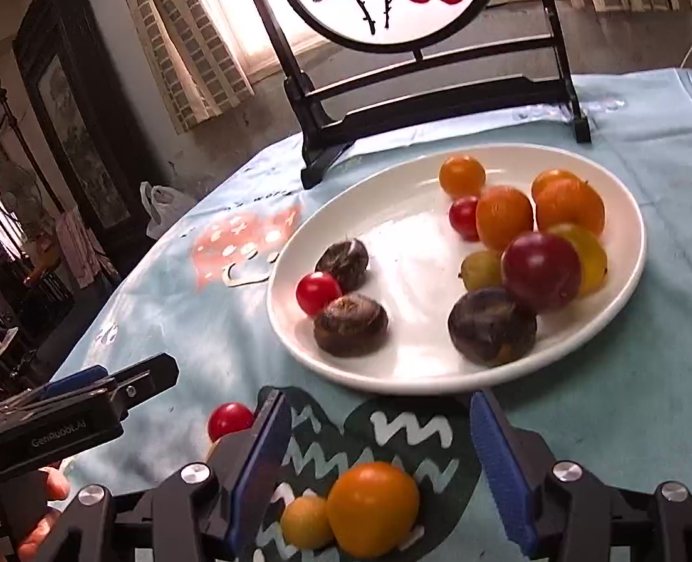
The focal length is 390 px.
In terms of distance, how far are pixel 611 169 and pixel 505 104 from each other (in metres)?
0.181

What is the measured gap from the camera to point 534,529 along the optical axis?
57 mm

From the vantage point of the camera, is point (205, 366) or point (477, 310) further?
point (205, 366)

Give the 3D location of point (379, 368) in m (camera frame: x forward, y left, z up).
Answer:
(0.206, -0.018, -0.048)

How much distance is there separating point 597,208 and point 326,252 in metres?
0.190

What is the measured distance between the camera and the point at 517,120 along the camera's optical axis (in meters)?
0.435

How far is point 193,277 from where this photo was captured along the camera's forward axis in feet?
1.349

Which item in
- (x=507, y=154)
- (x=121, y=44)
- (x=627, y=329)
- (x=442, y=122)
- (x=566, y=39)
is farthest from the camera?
(x=121, y=44)

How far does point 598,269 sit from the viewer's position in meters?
0.170

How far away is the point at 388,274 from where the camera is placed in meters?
0.275

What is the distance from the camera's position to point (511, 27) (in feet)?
2.598

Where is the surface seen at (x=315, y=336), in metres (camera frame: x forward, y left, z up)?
(0.221, 0.018, -0.032)

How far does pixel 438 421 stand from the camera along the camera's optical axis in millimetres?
174

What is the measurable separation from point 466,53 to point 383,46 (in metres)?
0.105

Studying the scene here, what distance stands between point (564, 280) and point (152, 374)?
8.01 inches

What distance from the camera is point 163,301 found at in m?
0.410

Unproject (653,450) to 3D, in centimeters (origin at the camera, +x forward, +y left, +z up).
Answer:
(11.2, -12.8, -7.1)

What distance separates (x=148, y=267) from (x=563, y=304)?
1.624 ft

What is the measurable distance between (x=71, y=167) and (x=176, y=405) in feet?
6.036

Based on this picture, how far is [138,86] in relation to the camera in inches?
51.48

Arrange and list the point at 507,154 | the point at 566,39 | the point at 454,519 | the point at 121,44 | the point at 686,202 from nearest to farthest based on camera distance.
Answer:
the point at 454,519
the point at 686,202
the point at 507,154
the point at 566,39
the point at 121,44

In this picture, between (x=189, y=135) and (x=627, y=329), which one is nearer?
(x=627, y=329)

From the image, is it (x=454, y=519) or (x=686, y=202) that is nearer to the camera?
(x=454, y=519)
